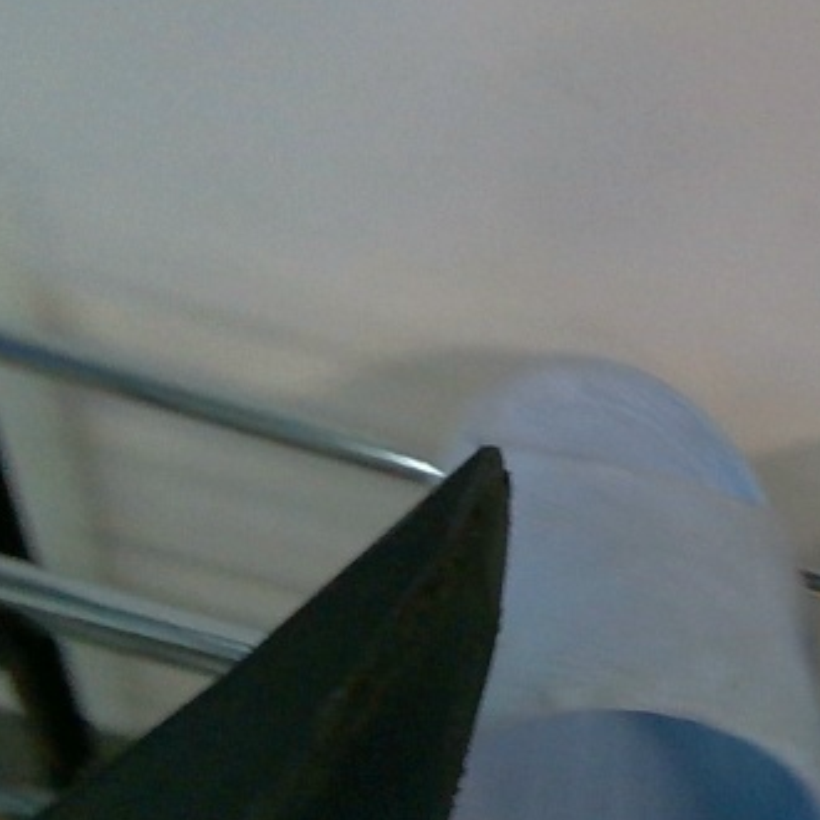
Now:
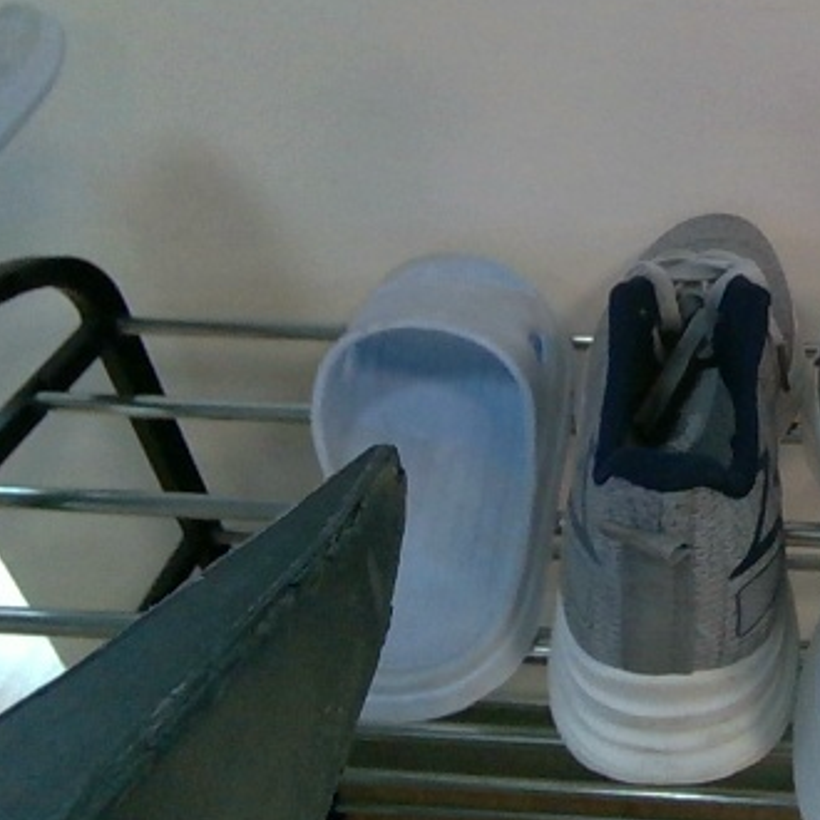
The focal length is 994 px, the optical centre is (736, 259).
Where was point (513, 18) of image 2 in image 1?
out of view
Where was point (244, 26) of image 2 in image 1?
out of view
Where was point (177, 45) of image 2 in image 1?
out of view
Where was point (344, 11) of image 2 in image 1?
out of view
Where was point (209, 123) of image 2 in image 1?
out of view
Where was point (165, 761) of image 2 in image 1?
on the gripper
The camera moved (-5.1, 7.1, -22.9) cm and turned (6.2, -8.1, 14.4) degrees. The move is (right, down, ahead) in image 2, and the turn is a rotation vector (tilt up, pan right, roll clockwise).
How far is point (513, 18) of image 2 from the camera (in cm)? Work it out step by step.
Same point in image 1: out of view, so can't triangulate
Depth by eye ≈ 44.1 cm
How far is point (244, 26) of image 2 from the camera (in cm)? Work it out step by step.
Same point in image 1: out of view, so can't triangulate
Depth by eye ≈ 44.7 cm
